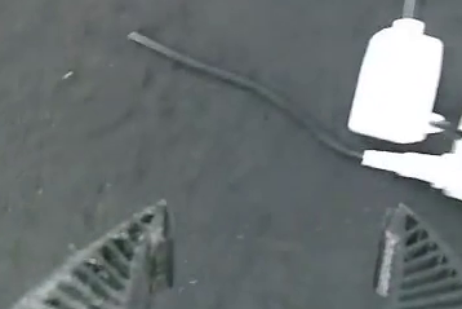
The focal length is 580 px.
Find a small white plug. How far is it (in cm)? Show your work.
Position in the image: (399, 78)
Opposite edges: (391, 141), (401, 18)
Span in pixels = √((401 - 391)² + (141 - 18)²) = 123 px
Physical span ≈ 5.7 cm
Distance from the camera = focal length · physical span / span in pixels = 580 · 5.7 / 123 = 26.9 cm
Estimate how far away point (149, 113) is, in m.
0.28
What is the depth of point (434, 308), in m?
0.10
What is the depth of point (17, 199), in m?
0.28
